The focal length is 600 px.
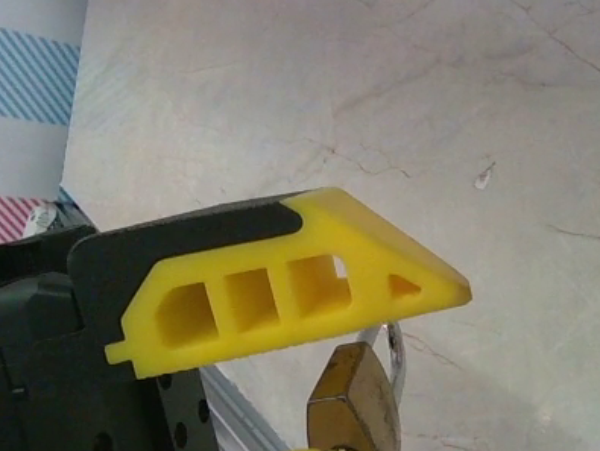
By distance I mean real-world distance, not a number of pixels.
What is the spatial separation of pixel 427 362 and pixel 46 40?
56.6cm

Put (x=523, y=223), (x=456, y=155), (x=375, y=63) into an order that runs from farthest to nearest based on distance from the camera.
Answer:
(x=375, y=63) > (x=456, y=155) > (x=523, y=223)

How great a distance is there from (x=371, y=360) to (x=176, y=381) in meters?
0.054

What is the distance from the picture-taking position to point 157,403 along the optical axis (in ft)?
0.462

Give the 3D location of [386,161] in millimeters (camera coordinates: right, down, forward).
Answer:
(38, -28, 261)

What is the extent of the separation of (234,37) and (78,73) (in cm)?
30.4

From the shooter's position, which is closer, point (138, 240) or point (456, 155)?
point (138, 240)

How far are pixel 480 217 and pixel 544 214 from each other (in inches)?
1.01

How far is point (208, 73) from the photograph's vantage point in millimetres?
395

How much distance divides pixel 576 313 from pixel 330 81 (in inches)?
6.43

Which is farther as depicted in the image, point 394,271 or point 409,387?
point 409,387

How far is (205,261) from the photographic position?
0.334 ft

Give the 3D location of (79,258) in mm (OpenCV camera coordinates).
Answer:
(-37, 6, 100)

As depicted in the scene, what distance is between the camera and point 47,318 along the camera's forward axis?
102 mm

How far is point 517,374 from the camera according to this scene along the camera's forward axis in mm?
203

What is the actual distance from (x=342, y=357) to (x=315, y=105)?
0.204 metres

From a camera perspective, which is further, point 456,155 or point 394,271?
point 456,155

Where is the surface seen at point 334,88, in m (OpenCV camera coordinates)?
(0.017, -0.066, 0.292)

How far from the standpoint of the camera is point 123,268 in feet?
0.331

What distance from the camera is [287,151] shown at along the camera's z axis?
0.321 m

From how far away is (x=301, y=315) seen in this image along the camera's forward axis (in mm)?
104

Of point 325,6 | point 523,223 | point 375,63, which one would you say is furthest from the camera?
point 325,6

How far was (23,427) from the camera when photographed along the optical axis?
4.09 inches
